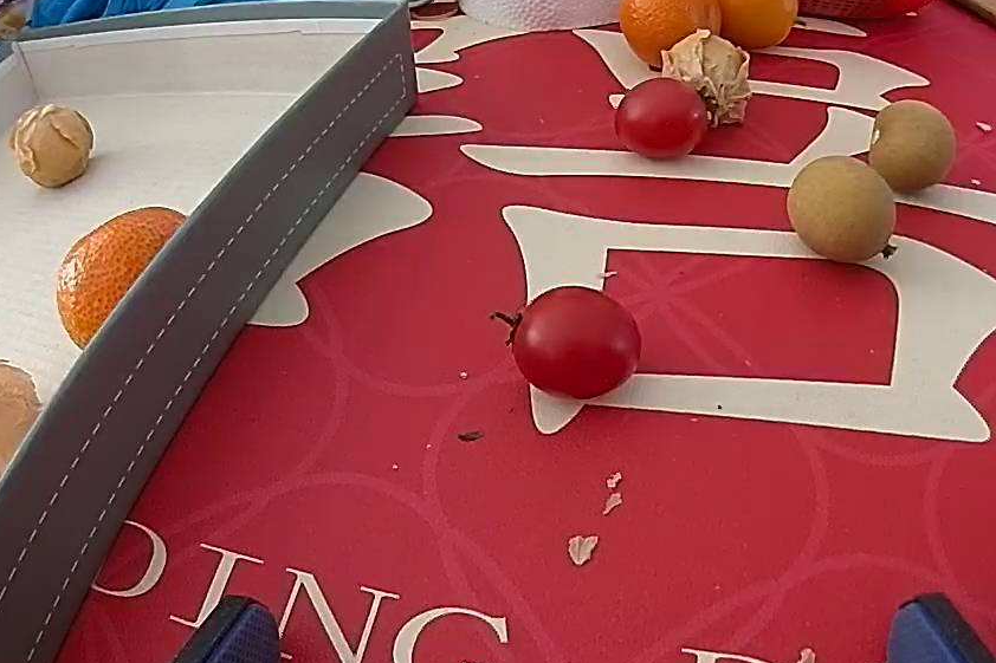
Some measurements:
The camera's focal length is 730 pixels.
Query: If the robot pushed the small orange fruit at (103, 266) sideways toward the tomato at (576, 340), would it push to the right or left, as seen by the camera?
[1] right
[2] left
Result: [1]
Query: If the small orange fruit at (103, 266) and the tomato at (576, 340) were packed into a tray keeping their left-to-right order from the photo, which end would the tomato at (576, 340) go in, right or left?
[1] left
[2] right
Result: [2]
